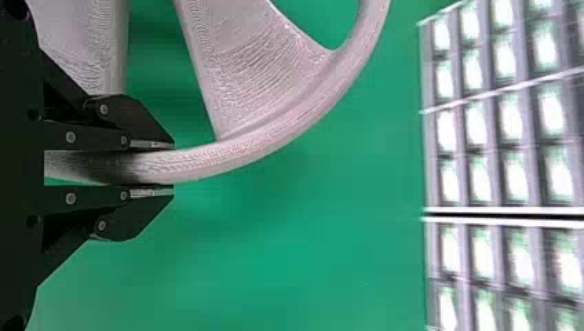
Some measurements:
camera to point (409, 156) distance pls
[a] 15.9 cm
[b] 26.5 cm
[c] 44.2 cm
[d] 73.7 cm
c

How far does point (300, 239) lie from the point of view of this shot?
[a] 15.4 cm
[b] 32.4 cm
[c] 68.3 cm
b

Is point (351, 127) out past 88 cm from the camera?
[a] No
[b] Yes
a

